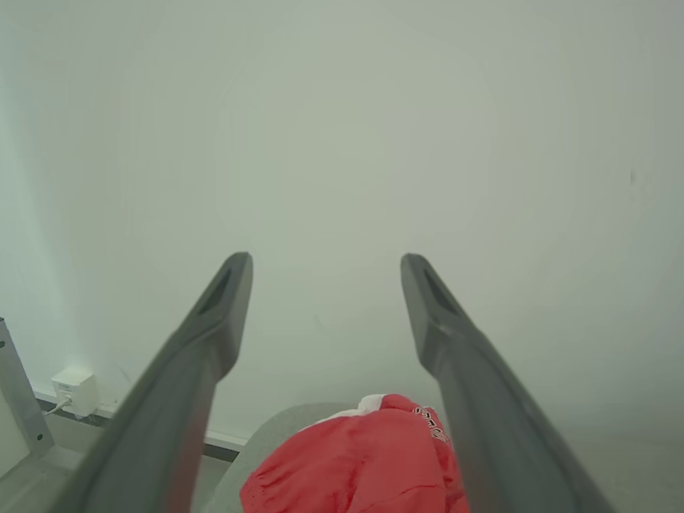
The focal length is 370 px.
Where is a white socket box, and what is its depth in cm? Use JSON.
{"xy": [75, 391], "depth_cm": 77.1}
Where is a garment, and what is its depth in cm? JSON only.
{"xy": [358, 459], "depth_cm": 27.8}
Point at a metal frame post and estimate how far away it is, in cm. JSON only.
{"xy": [10, 383], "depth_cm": 67.5}
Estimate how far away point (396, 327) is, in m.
0.538
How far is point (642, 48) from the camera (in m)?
0.372
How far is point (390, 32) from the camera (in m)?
0.444
